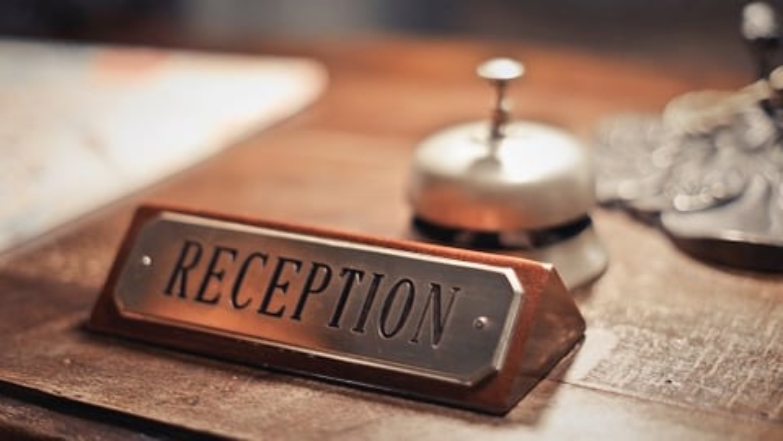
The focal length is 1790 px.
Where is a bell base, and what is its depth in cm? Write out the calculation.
Position in the image: (529, 245)
Opposite edges: (413, 229), (607, 257)
Apparent span = sqrt((607 - 413)^2 + (257 - 229)^2) = 196 px
True span ≈ 7.9 cm
Distance from the camera = focal length * true span / apparent span = 1790 * 7.9 / 196 = 72.1 cm
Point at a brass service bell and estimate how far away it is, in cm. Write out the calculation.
Position in the image: (509, 188)
Opposite edges: (431, 136), (607, 258)
Apparent span = sqrt((607 - 431)^2 + (258 - 136)^2) = 214 px
True span ≈ 8.6 cm
Distance from the camera = focal length * true span / apparent span = 1790 * 8.6 / 214 = 71.9 cm
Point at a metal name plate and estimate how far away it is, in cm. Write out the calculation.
Position in the image: (315, 302)
Opposite edges: (115, 273), (579, 317)
Apparent span = sqrt((579 - 115)^2 + (317 - 273)^2) = 466 px
True span ≈ 17.3 cm
Distance from the camera = focal length * true span / apparent span = 1790 * 17.3 / 466 = 66.5 cm
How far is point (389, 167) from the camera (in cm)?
87.4
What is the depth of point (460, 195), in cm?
71.5
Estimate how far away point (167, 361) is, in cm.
66.8
